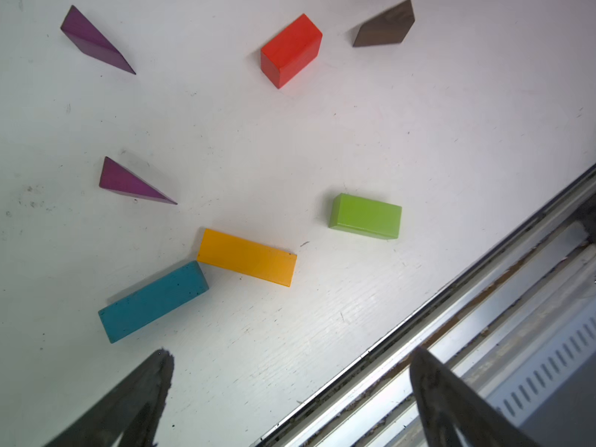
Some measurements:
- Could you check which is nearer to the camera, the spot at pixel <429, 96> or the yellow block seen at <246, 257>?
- The yellow block seen at <246, 257>.
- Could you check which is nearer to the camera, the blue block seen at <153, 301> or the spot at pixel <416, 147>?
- The blue block seen at <153, 301>.
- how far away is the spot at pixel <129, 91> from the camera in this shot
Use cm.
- 25.2 centimetres.
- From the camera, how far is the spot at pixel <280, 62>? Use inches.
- 9.5 inches.
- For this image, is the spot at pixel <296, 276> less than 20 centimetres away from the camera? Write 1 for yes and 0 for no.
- 0
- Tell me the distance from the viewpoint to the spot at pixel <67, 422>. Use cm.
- 21.7 centimetres.
